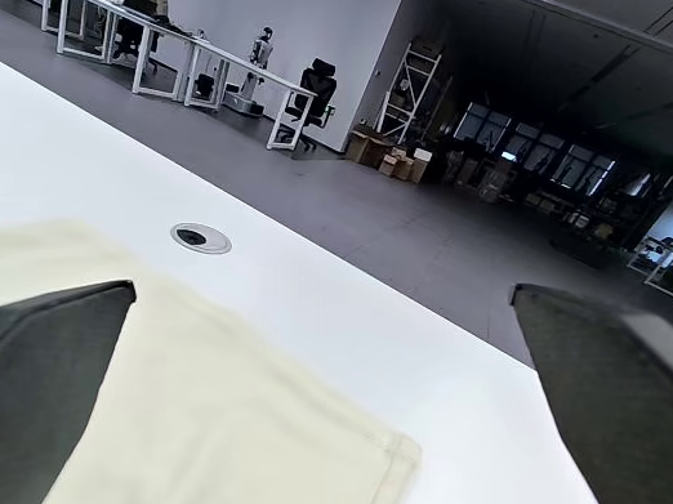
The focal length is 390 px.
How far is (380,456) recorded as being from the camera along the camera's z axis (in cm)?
23.4

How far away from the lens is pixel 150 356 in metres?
0.23

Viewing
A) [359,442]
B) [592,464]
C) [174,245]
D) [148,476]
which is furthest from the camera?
[174,245]

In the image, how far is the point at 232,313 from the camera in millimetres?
299

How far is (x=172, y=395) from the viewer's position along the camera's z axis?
214mm

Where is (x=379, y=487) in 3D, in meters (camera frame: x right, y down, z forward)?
(0.024, 0.132, 0.215)

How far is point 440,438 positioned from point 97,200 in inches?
14.31

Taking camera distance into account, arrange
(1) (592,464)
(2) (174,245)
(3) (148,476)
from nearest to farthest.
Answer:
(1) (592,464) < (3) (148,476) < (2) (174,245)

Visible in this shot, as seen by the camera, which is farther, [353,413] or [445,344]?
[445,344]

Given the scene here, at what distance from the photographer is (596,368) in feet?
0.22

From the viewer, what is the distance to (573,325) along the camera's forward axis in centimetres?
7.4

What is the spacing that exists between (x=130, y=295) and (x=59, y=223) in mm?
281

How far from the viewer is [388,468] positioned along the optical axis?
0.751 ft

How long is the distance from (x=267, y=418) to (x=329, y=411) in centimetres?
4.3

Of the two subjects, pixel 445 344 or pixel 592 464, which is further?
pixel 445 344

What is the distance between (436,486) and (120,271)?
26.1 cm

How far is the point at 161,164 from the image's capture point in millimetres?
522

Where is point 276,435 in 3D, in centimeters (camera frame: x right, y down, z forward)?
(-3.4, 10.4, 21.8)

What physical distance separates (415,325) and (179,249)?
24.0 centimetres

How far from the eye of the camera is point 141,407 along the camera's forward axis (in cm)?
19.9

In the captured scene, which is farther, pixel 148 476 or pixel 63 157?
pixel 63 157

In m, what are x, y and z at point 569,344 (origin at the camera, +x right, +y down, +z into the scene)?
(0.044, 0.018, 0.075)

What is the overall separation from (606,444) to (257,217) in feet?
1.49
